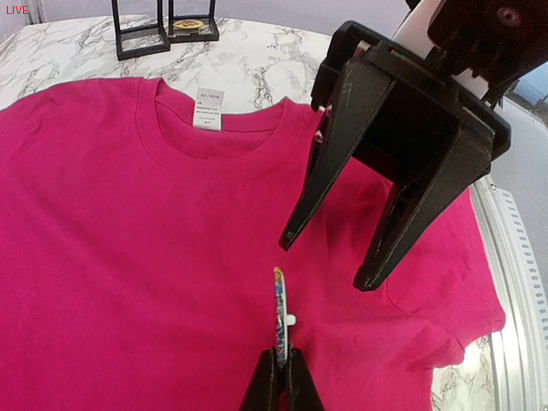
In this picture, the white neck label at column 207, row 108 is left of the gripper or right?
Left.

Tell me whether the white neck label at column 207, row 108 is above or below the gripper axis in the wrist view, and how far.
6.9 cm up.

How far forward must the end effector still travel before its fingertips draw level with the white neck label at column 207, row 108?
Around 21.3 cm.

